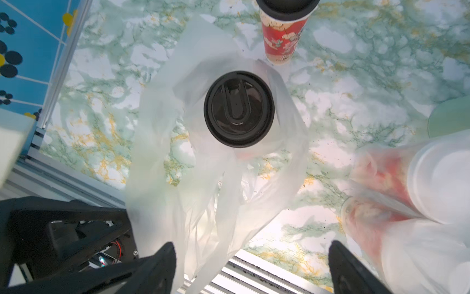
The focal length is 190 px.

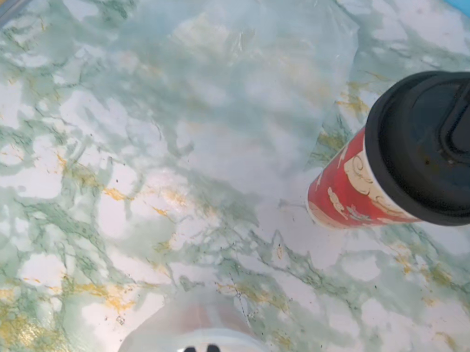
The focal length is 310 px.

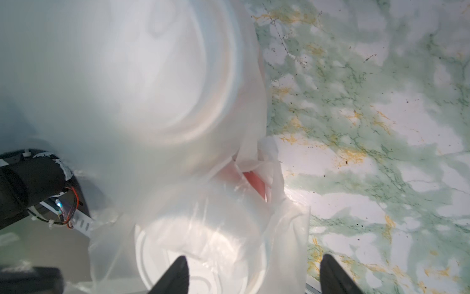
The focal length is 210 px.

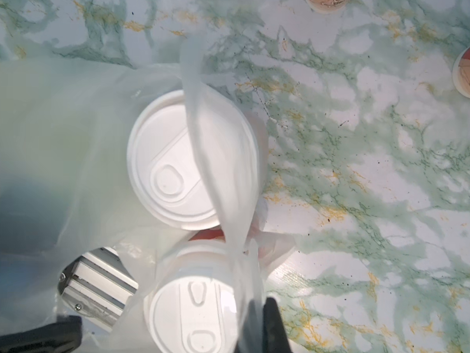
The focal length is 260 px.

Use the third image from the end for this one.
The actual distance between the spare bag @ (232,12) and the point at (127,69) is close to 6 in.
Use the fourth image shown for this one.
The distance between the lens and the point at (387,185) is 13 in.
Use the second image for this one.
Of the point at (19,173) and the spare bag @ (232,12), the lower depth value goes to the point at (19,173).
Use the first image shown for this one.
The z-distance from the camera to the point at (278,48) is 12 in.
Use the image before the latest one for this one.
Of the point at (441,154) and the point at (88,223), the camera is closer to the point at (441,154).
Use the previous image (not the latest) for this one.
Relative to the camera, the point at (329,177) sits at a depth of 11 in.
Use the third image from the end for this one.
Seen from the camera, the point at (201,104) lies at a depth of 15 in.
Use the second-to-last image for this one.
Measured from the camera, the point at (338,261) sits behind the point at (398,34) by 3 in.
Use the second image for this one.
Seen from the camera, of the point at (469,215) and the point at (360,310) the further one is the point at (360,310).
